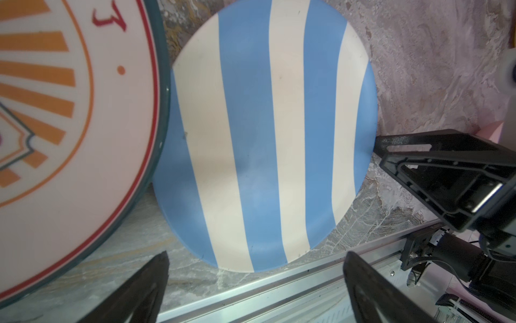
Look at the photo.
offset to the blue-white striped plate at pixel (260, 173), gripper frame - 0.5 cm right, 1.2 cm up, 6.4 cm forward
